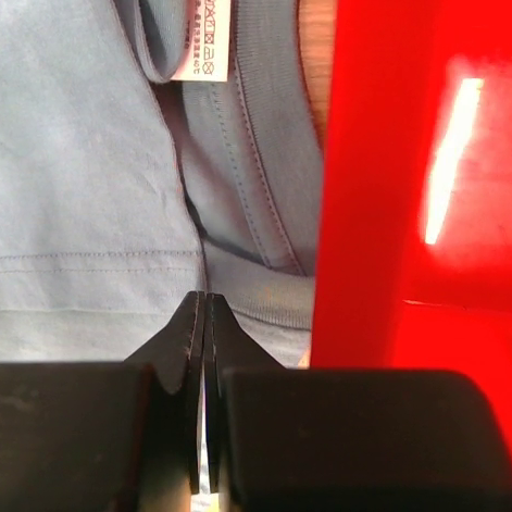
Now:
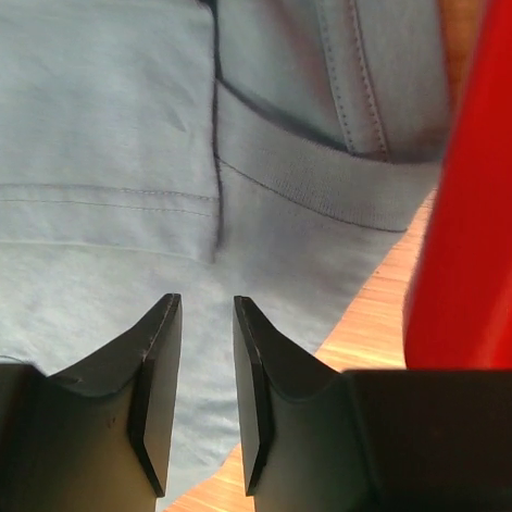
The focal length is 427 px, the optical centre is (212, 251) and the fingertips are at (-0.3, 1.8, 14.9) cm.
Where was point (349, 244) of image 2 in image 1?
[274, 341]
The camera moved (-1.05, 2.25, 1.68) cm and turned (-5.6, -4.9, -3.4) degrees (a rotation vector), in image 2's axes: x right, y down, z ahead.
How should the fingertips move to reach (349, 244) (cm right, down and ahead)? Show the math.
Same point in image 1: (274, 341)
Lens distortion: small
Corrected for the turn = (274, 341) rotated by (5.6, 4.9, 3.4) degrees = (306, 304)
Disparity in y = 304 - 244 = 60 px
Pixels from centre = 304 - 251 = 53 px
Depth = (focal length * move down - pixels from centre * move ahead) / disparity = (427 * 2.25 - 53 * 1.68) / 60 = (960.75 - 89.04) / 60 = 871.71 / 60 = 14.5 cm
Right of the camera = (x - centre x) * depth / focal length = (349 - 212) * 14.5 / 427 = 4.7 cm
Down from the camera = (y - centre y) * depth / focal length = (244 - 251) * 14.5 / 427 = -0.2 cm
From the fingertips = (right, down, depth) - fingertips = (4.7, -0.2, 14.5) - (-0.3, 1.8, 14.9) = (5.0, -2.0, -0.4) cm
Between the fingers? maybe
